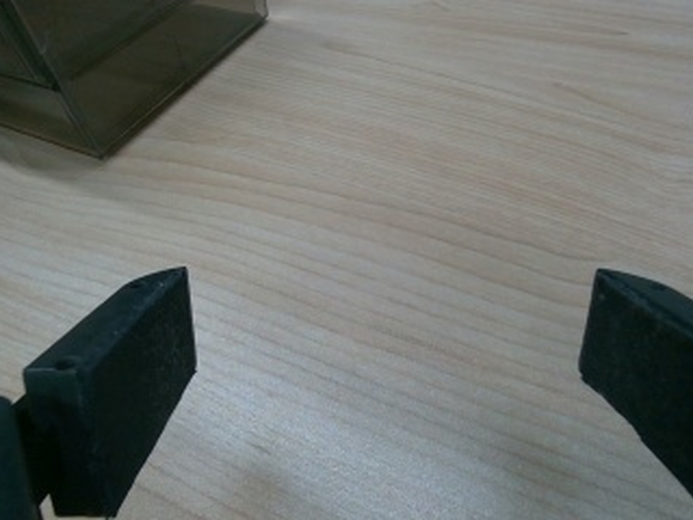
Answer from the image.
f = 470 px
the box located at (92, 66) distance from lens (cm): 17.7
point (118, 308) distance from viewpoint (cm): 7.5
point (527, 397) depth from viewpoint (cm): 12.6
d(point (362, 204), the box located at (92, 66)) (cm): 11.6
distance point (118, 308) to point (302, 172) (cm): 12.0
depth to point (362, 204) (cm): 17.4
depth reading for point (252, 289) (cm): 15.4
